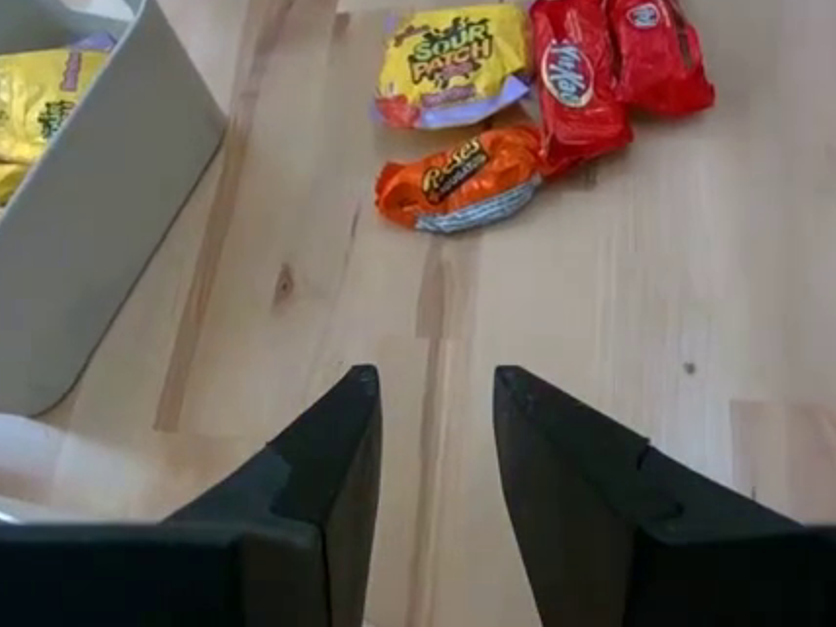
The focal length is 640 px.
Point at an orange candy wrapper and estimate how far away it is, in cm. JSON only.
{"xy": [446, 194], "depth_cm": 25.2}
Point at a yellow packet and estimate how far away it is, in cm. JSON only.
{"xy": [456, 71], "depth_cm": 27.8}
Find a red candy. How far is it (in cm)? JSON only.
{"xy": [581, 108], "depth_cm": 25.2}
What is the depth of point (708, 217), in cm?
23.3
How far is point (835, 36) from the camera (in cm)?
24.6
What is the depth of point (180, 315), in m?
0.28
